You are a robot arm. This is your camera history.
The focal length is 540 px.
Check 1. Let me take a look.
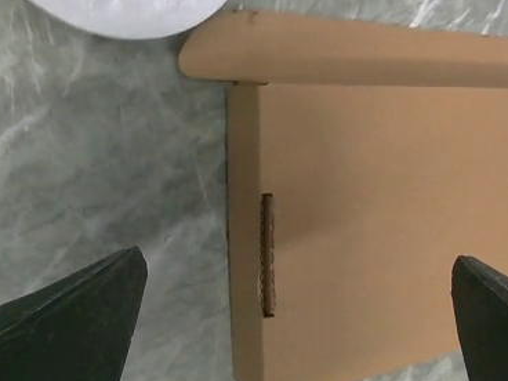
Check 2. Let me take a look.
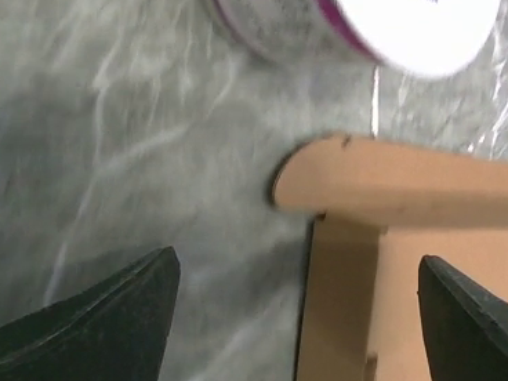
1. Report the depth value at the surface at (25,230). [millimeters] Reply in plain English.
From the lens, the surface at (25,230) is about 140 mm away.
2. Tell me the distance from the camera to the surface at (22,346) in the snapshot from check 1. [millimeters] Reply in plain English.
Looking through the camera, the surface at (22,346) in the snapshot from check 1 is about 94 mm away.
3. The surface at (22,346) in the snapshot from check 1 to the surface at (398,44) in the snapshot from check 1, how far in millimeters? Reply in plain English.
As the crow flies, the surface at (22,346) in the snapshot from check 1 to the surface at (398,44) in the snapshot from check 1 is 223 mm.
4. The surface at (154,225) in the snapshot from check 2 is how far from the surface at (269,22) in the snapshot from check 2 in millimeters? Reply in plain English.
The distance from the surface at (269,22) in the snapshot from check 2 to the surface at (154,225) in the snapshot from check 2 is 66 mm.
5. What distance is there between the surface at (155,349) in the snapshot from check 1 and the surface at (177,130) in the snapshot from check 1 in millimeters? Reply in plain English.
The direct distance between the surface at (155,349) in the snapshot from check 1 and the surface at (177,130) in the snapshot from check 1 works out to 92 mm.
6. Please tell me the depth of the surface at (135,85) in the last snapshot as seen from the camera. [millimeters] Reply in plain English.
Measured from the camera, the surface at (135,85) in the last snapshot is 154 mm away.
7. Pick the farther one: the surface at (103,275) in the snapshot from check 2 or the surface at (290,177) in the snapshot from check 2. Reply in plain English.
Between the surface at (290,177) in the snapshot from check 2 and the surface at (103,275) in the snapshot from check 2, the one that lies farther from the camera is the surface at (290,177) in the snapshot from check 2.
